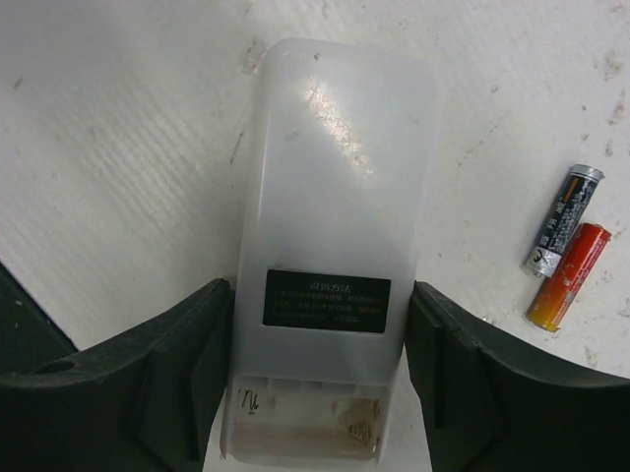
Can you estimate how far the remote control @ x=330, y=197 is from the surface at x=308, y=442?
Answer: about 7.9 cm
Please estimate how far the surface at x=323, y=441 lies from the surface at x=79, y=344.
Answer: about 9.1 cm
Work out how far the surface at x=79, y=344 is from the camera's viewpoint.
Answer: about 15.1 cm
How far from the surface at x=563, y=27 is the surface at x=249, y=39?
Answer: about 10.9 cm
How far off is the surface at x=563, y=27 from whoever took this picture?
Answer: about 14.6 cm
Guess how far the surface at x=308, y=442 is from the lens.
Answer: about 13.6 cm
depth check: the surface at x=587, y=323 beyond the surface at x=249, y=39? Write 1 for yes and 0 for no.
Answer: 1
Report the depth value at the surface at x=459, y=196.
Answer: about 15.4 cm
